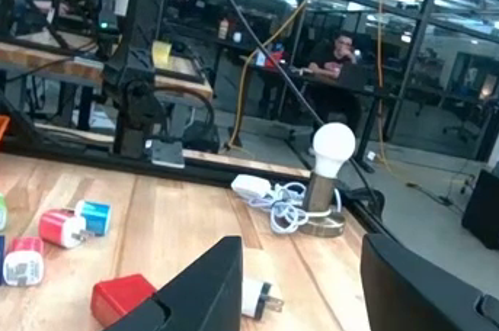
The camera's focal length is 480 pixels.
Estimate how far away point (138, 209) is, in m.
0.611
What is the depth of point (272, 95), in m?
4.080
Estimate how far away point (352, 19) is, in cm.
397.1
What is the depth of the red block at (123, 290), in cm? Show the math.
Real size ≈ 4.9 cm
Edges: (91, 313), (143, 277)
Apparent size = √((143 - 91)² + (313 - 277)²) = 63 px
Distance = focal length × real size / apparent size = 480 × 4.9 / 63 = 37.3 cm
